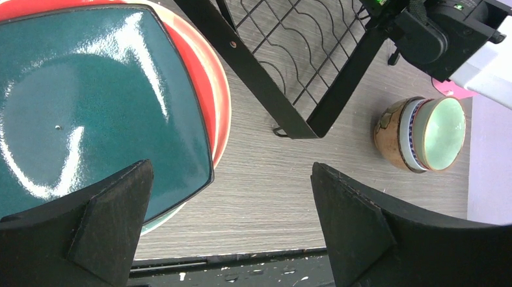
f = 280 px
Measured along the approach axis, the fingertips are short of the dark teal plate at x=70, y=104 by 7.8 centimeters.
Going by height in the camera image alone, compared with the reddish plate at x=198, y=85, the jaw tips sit lower.
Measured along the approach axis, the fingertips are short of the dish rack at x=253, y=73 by 17.2 centimeters.
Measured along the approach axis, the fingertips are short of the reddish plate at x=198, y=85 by 12.0 centimeters.
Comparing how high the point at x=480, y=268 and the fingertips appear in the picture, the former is lower.
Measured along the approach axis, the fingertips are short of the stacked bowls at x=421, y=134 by 18.0 centimeters.
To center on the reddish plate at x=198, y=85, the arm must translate left.
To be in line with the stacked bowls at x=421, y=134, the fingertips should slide 28.1 centimeters right.
